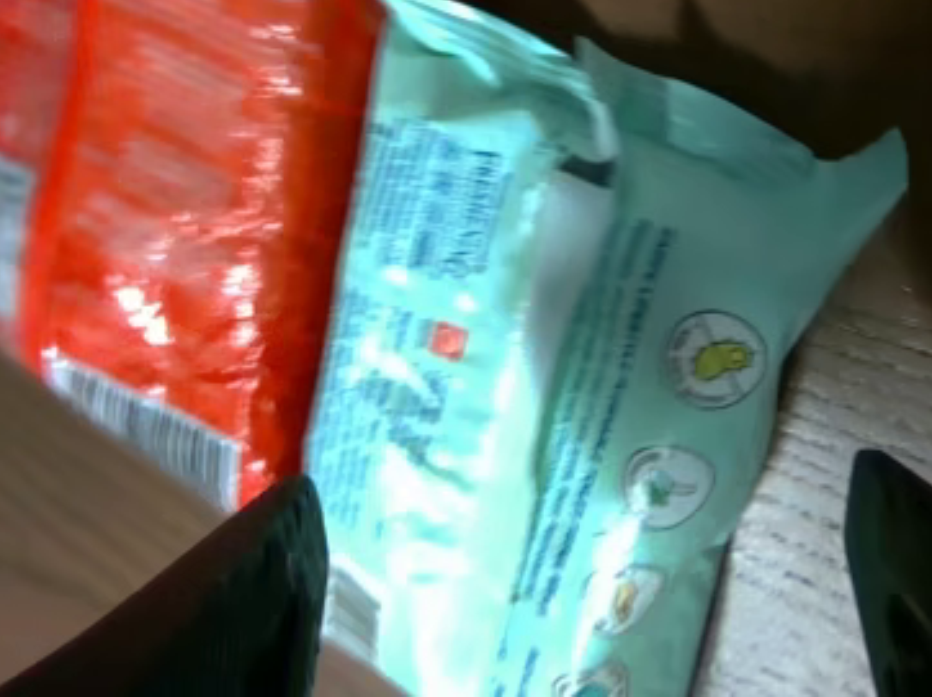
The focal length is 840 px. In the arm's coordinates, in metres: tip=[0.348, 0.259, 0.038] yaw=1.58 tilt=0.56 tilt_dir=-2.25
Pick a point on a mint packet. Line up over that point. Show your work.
Mint packet: pixel (572, 363)
Going straight down, the gripper lands at: (627, 478)
Gap right in the image ≈ -0.007 m
Gap up in the image ≈ 0.016 m
Image right, in the arm's axes = (cos(yaw), sin(yaw)) = (cos(1.58), sin(1.58)) = (-0.009, 1.000)
Image up, in the arm's axes = (-sin(yaw), cos(yaw)) = (-1.000, -0.009)
Move = gap right × image right + gap up × image up = -0.007 × (-0.009, 1.000) + 0.016 × (-1.000, -0.009) = (-0.016, -0.007) m
Target = tip + move = (0.348, 0.259) + (-0.016, -0.007) = (0.332, 0.252) m
Distance to move = √((-0.016)² + (-0.007)²) = 0.017 m
Lined up before moving (within 0.02 m)? 0.017 < 0.02, so yes
